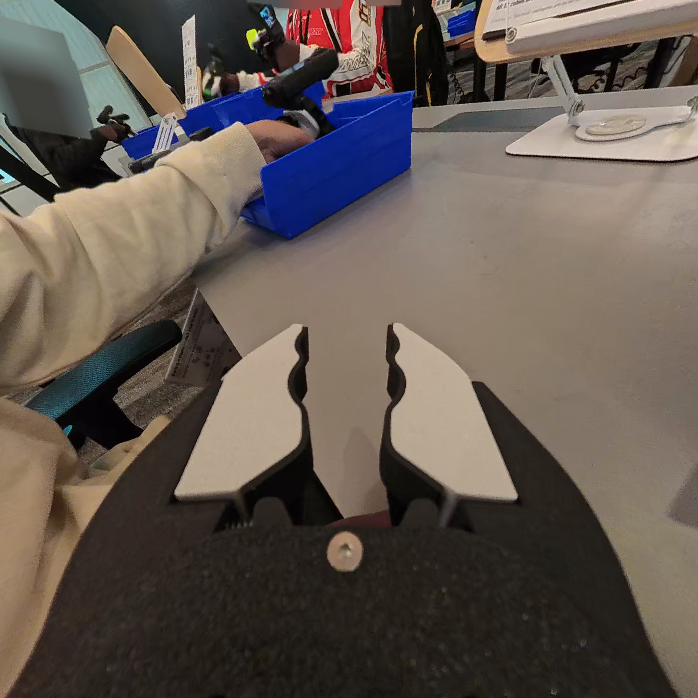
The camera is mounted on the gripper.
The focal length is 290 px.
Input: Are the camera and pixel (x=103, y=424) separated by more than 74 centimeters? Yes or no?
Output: No
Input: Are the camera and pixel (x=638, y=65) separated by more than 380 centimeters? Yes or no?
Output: No
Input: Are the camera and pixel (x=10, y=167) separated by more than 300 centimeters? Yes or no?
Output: No
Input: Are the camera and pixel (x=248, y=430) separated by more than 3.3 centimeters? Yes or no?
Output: Yes
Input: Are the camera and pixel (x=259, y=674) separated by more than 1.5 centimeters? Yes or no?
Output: Yes
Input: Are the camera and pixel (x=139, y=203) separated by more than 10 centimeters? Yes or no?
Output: Yes
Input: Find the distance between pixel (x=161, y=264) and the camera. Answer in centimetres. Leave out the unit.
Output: 37.2
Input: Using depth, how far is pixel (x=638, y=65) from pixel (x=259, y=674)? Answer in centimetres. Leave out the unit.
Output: 342.5
